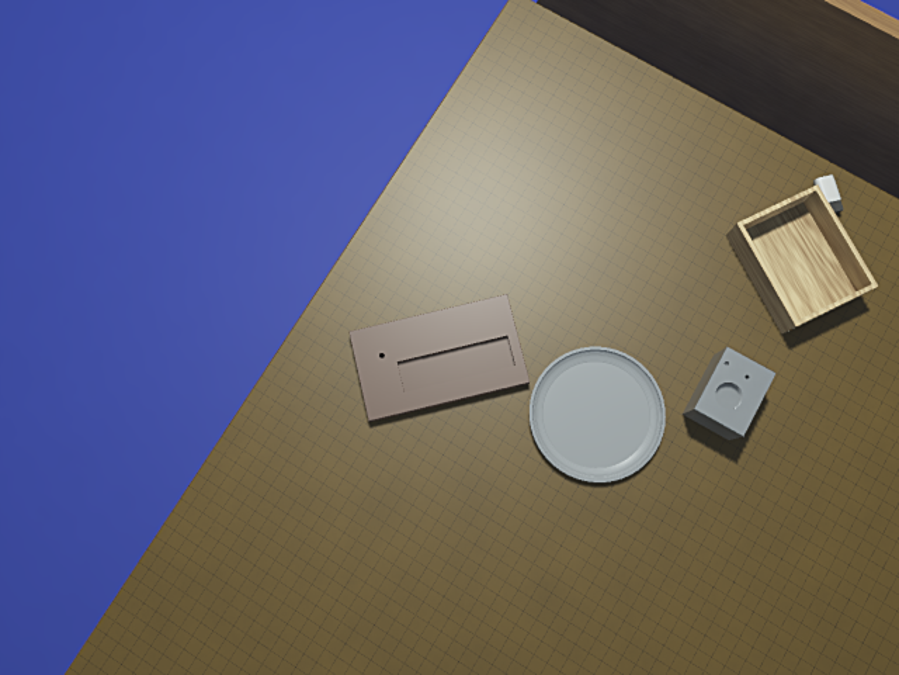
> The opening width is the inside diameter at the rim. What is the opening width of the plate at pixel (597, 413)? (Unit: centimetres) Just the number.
14.7
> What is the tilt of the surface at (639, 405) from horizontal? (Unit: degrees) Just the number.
0
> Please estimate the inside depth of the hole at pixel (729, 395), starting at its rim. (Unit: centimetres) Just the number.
0.9
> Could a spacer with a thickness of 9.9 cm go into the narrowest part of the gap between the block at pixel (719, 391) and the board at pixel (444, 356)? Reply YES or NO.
YES
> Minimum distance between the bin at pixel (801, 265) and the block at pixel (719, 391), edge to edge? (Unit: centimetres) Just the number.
6.1
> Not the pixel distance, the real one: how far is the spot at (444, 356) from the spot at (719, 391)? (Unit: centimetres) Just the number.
30.7
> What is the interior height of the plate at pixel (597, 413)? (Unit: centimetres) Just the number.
0.8
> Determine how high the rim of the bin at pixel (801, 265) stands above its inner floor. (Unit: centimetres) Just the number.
4.0
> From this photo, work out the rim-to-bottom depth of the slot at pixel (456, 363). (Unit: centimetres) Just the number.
0.7
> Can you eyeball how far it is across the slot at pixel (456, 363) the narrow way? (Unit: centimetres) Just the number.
3.6
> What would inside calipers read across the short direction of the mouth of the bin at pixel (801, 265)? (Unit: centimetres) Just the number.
9.5
